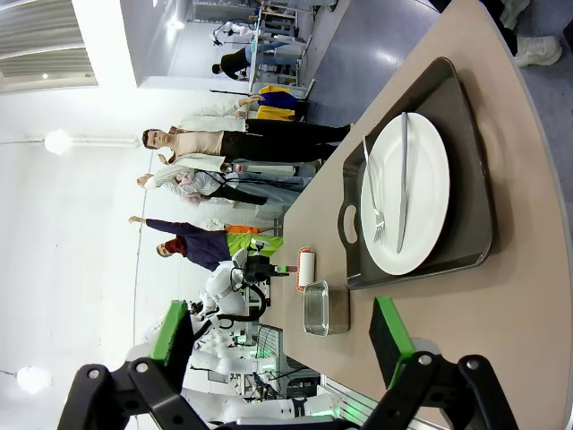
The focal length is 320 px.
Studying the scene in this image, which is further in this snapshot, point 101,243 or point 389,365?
point 101,243

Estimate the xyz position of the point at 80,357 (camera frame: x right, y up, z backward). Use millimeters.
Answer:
(-3592, -2374, -4463)

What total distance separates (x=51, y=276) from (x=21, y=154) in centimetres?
237.6

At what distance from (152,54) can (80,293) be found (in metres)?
4.039

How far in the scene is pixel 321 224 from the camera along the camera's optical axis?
3.074 feet

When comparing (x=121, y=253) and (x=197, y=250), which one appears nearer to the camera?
(x=197, y=250)

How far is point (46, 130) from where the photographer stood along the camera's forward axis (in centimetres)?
448.7

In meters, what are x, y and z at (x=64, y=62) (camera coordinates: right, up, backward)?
(-3.391, 2.404, -3.666)

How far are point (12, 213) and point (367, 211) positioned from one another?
6.307 metres

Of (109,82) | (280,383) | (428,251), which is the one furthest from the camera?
(109,82)

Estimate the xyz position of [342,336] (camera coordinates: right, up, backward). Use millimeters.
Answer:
(129, -270, -721)

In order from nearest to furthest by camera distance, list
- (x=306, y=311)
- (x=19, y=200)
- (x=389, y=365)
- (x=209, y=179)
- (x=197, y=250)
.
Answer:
1. (x=389, y=365)
2. (x=306, y=311)
3. (x=209, y=179)
4. (x=197, y=250)
5. (x=19, y=200)

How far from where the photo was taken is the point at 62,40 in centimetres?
331.9

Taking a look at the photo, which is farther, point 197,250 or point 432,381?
point 197,250

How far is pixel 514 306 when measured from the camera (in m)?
0.278

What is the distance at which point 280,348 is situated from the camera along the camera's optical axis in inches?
87.46

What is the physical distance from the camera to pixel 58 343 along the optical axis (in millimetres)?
4349

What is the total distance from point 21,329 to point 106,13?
516.8 centimetres

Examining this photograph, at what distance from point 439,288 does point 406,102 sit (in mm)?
296

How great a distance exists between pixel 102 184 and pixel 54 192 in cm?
96.2

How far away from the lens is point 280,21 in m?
4.124

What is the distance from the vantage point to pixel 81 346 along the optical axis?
4.518 m

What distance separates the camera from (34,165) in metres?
4.607
